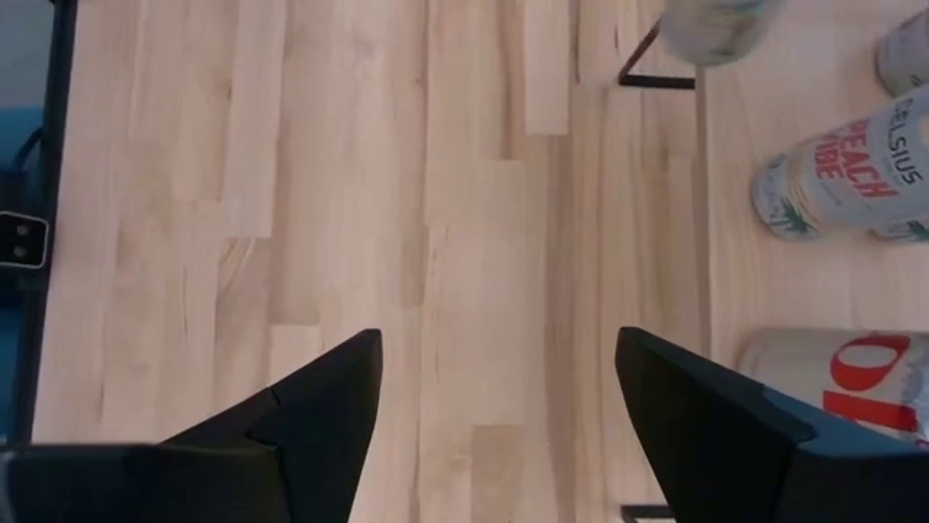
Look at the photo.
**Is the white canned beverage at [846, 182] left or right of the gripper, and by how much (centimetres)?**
17.4 right

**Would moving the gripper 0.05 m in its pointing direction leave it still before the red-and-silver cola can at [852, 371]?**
yes

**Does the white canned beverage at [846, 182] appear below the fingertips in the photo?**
no

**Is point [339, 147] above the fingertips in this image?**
yes

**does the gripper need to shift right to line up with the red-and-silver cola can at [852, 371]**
yes

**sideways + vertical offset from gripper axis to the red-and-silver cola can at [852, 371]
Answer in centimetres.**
15.9 right, 5.9 down

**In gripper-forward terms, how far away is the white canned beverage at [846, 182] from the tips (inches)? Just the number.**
5.0

